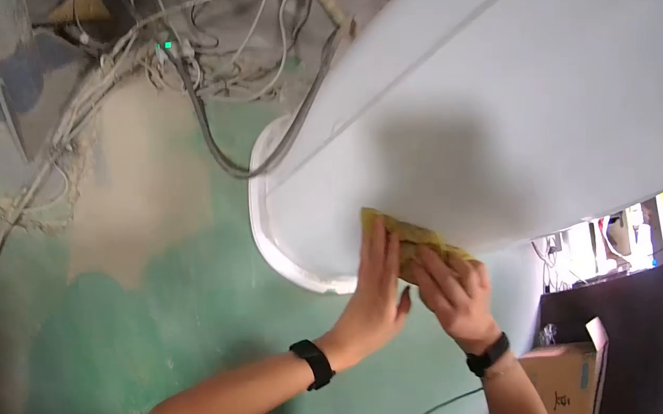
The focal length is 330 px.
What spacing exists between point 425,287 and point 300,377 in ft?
0.53

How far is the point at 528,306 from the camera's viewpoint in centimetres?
122.7

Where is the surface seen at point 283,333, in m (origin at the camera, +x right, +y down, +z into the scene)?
(-0.088, 0.254, 0.607)

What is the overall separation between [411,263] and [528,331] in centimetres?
124.1

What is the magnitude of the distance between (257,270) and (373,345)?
326 millimetres

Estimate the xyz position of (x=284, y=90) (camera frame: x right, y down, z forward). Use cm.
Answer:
(-10.8, -28.5, 75.0)

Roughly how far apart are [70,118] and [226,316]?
493 mm

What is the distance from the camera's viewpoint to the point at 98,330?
0.41 m

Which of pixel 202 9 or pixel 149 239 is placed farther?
pixel 202 9

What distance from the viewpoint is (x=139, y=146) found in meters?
0.54

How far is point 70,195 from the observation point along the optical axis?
450 millimetres

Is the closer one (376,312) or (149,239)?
(376,312)

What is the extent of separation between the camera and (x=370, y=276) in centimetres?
36.6

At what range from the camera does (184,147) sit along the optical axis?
58.9cm

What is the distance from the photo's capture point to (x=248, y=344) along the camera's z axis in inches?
22.28

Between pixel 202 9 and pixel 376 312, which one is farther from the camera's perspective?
pixel 202 9

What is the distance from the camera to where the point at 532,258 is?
1.32 m

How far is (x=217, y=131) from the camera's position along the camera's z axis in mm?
648

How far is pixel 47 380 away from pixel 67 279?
21.0 cm

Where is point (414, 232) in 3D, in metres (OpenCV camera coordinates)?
(0.092, 0.029, 0.353)

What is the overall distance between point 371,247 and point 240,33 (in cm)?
61.8
